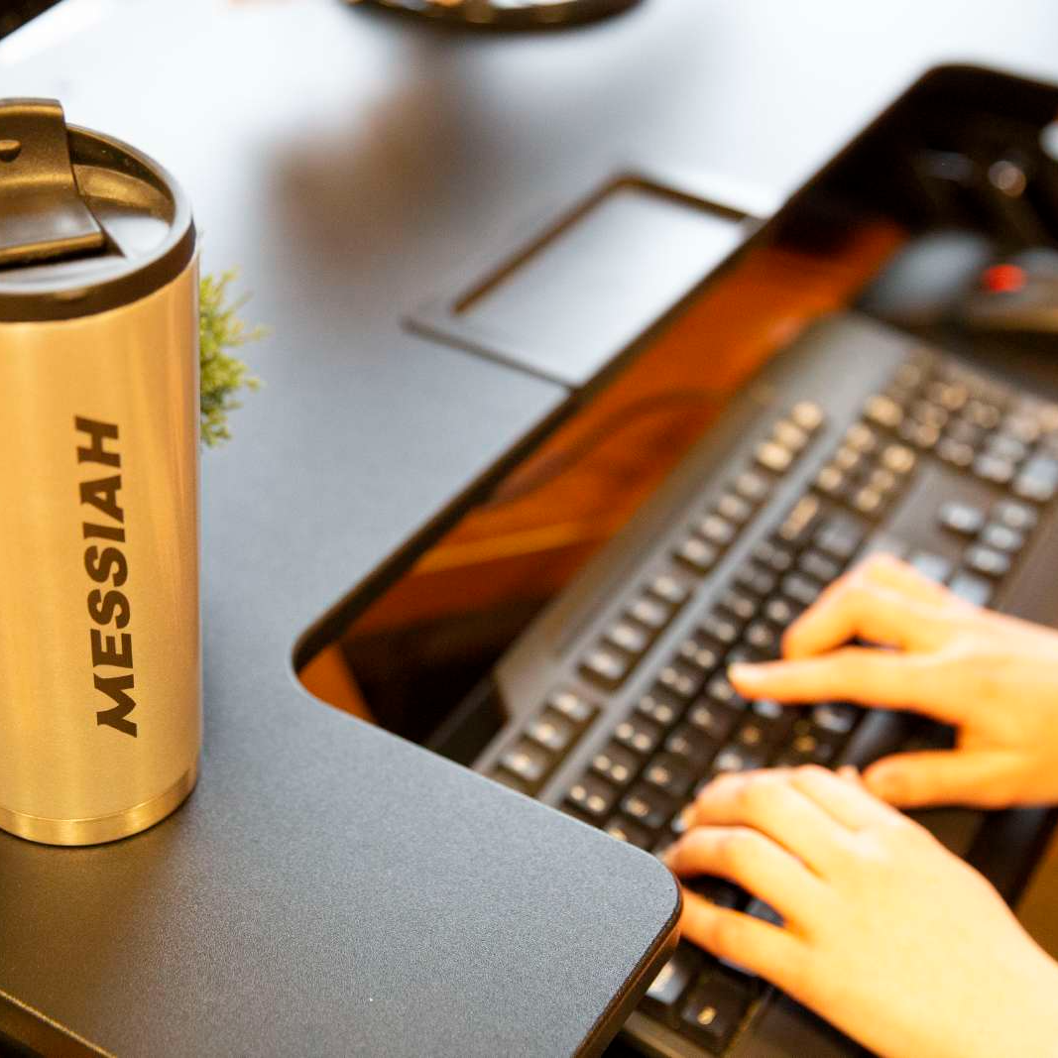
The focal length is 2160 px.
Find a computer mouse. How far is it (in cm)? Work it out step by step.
Location: (929, 279)
Edges: (871, 314), (992, 241)
Apparent size = sqrt((992 - 871)**2 + (314 - 241)**2) = 141 px
Real size ~ 8.8 cm
Depth = focal length * real size / apparent size = 2160 * 8.8 / 141 = 134.8 cm
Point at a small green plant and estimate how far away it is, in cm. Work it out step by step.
Location: (220, 358)
Edges: (218, 442), (222, 273)
Apparent size = sqrt((222 - 218)**2 + (442 - 273)**2) = 169 px
Real size ~ 6.5 cm
Depth = focal length * real size / apparent size = 2160 * 6.5 / 169 = 83.1 cm
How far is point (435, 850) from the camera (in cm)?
81.9
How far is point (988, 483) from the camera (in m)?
1.167
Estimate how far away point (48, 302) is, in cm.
67.2
